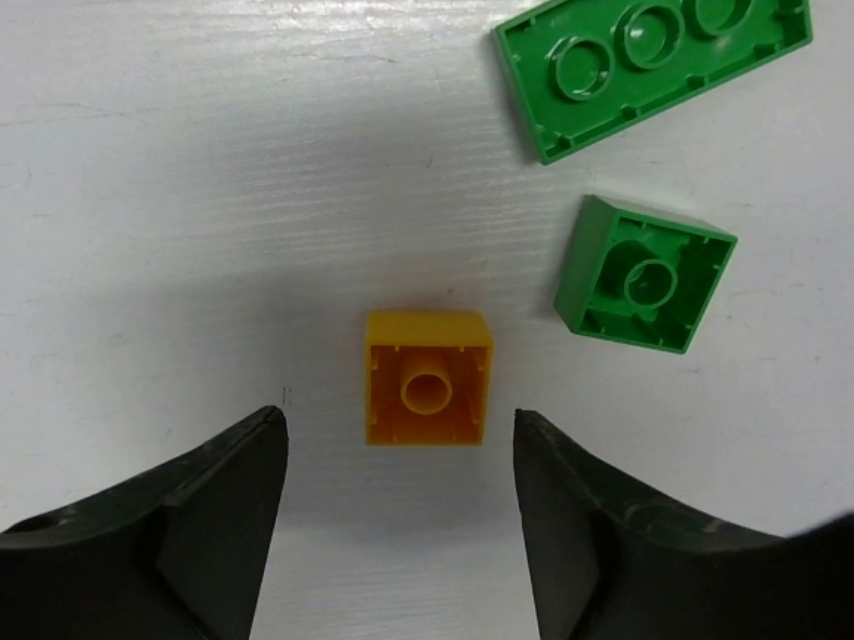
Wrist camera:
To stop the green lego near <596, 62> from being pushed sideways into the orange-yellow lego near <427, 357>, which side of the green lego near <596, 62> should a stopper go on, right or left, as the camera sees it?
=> left
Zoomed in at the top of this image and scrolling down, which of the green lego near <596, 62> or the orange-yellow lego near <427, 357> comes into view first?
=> the green lego
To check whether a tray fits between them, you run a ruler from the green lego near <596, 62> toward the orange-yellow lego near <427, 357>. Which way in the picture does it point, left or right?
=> left
